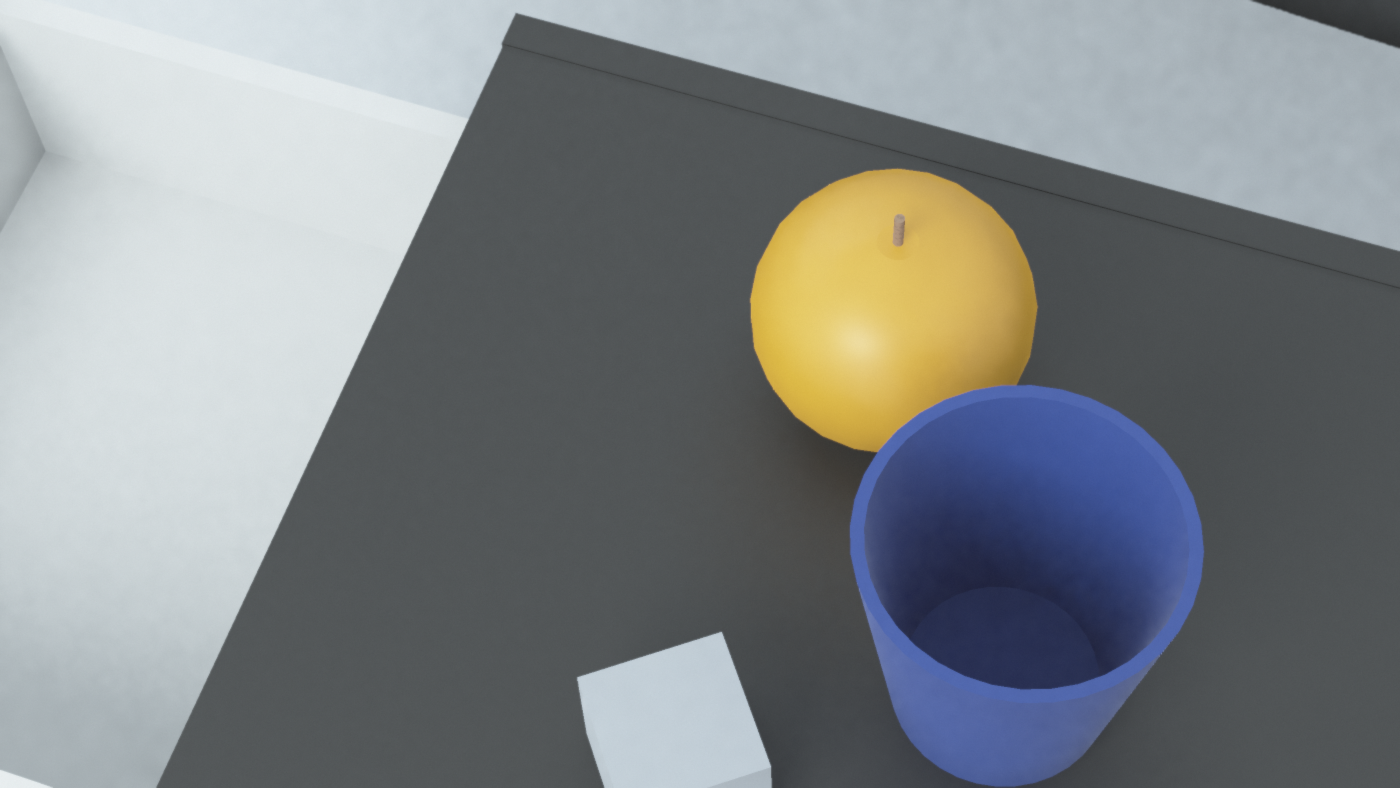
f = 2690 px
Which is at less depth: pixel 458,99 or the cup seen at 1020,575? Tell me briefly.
The cup seen at 1020,575 is nearer the lens.
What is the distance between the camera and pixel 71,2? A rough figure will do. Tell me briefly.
1156 mm or so.
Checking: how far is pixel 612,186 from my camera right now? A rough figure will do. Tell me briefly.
About 708 mm.
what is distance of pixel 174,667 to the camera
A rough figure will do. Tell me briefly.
It's 758 mm away.
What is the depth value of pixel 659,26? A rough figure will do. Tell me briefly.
Its depth is about 1141 mm.
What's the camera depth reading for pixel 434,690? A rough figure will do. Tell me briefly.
Roughly 641 mm.
